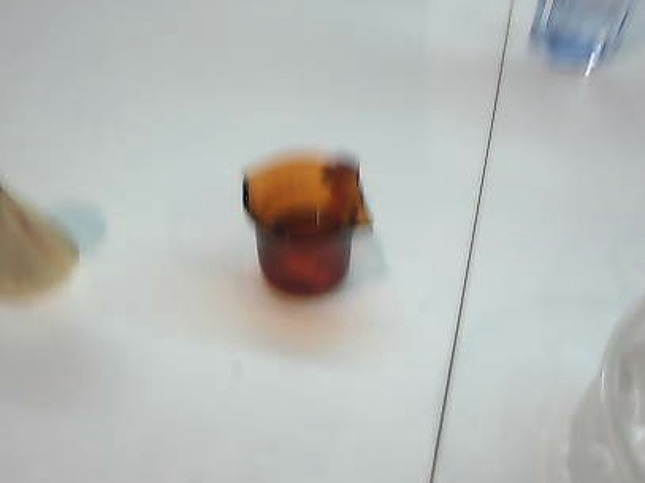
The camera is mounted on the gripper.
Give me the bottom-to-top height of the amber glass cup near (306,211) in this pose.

6.1 cm.

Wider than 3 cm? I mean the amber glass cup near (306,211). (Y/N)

Y.

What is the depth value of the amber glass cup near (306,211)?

38.7 cm.

